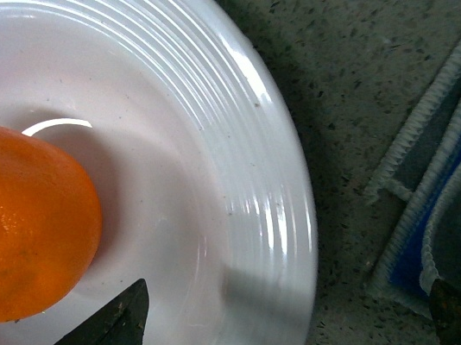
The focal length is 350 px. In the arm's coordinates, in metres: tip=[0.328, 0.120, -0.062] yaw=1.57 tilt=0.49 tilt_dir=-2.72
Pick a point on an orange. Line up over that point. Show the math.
Orange: pixel (39, 213)
Where the gripper would land: (282, 282)
Error right in the image ~ -0.076 m
Error up in the image ~ 0.019 m
Image right, in the arm's axes = (cos(yaw), sin(yaw)) = (cos(1.57), sin(1.57)) = (0.001, 1.000)
Image up, in the arm's axes = (-sin(yaw), cos(yaw)) = (-1.000, 0.001)
Move = error right * image right + error up * image up = -0.076 * (0.001, 1.000) + 0.019 * (-1.000, 0.001) = (-0.019, -0.076) m
Goal = tip + move = (0.328, 0.120) + (-0.019, -0.076) = (0.309, 0.044) m
Length of the move = sqrt((-0.019)**2 + (-0.076)**2) = 0.078 m
Lined up to begin with (within 0.02 m)? 0.078 >= 0.02, so no
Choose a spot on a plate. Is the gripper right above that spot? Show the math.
Plate: pixel (190, 154)
Where the gripper would land: (282, 282)
Error right in the image ~ -0.036 m
Error up in the image ~ 0.040 m
Image right, in the arm's axes = (cos(yaw), sin(yaw)) = (cos(1.57), sin(1.57)) = (0.001, 1.000)
Image up, in the arm's axes = (-sin(yaw), cos(yaw)) = (-1.000, 0.001)
Move = error right * image right + error up * image up = -0.036 * (0.001, 1.000) + 0.040 * (-1.000, 0.001) = (-0.040, -0.036) m
Goal = tip + move = (0.328, 0.120) + (-0.040, -0.036) = (0.288, 0.084) m
Length of the move = sqrt((-0.040)**2 + (-0.036)**2) = 0.054 m
Lined up (within 0.02 m)? 0.054 >= 0.02, so no
